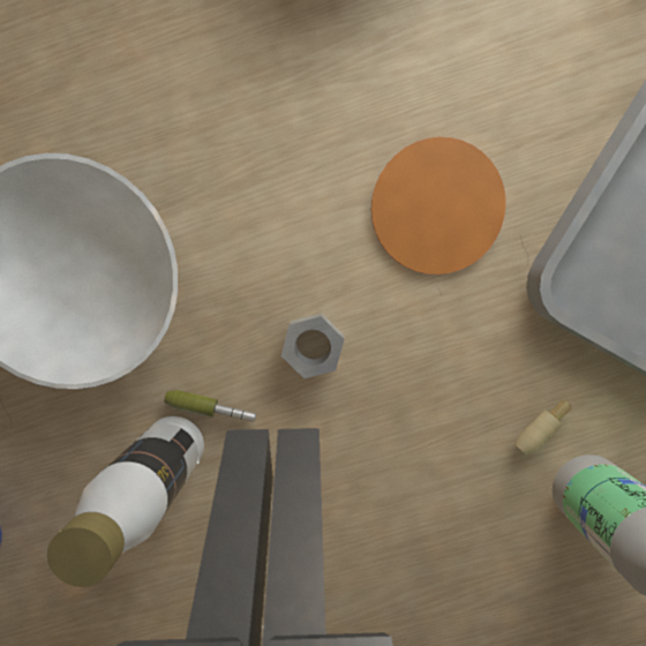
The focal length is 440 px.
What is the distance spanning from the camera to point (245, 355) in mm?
316

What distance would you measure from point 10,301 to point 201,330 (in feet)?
0.42

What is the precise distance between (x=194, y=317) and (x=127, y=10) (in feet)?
0.68

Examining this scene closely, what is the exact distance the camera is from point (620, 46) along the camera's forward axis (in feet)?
0.93

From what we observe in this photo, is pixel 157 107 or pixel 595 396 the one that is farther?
pixel 595 396

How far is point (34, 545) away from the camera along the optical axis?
33.8 cm

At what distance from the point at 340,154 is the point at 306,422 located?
0.630 ft

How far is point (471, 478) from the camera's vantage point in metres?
0.33

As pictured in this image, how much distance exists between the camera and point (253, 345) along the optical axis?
31.4 centimetres

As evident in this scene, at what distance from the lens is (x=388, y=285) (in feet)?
1.01

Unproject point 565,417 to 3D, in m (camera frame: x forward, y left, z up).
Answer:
(0.319, -0.178, -0.069)

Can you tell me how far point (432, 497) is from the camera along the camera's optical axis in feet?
1.08

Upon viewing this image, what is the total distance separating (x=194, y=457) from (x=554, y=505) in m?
0.27

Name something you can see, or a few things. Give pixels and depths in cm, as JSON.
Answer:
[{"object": "bowl", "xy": [80, 272], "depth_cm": 30.5}, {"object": "plug", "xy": [203, 405], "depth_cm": 30.8}, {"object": "nut", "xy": [313, 363], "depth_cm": 30.0}, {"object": "bottle", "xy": [126, 502], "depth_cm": 22.3}, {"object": "coaster", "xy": [438, 205], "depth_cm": 29.6}]

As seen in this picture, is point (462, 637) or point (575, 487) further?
point (462, 637)

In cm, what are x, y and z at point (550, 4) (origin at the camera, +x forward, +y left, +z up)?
(28.2, -14.7, 20.6)

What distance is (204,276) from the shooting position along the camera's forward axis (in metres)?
0.31

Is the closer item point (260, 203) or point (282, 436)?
point (282, 436)
